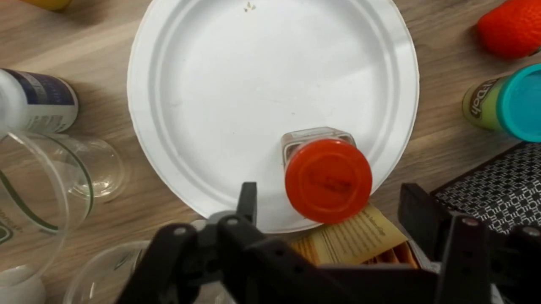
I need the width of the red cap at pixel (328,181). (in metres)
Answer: Around 0.043m
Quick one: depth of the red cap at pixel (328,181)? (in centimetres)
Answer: Around 15.3cm
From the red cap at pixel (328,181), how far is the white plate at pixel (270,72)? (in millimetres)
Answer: Around 130mm
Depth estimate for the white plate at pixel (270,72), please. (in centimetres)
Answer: Around 25.1cm
